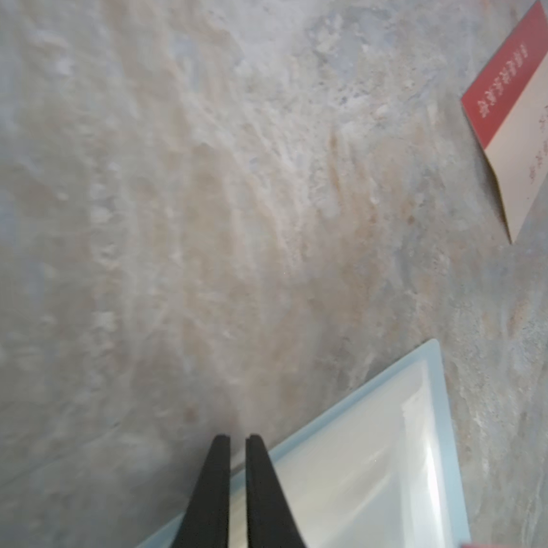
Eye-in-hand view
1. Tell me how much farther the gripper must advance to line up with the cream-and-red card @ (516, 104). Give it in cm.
16 cm.
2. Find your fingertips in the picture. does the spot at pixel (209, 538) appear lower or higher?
Lower.
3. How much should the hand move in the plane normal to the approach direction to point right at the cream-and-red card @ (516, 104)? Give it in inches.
7 in to the right, then 3 in up.
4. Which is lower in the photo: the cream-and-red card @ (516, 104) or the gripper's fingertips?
The gripper's fingertips.
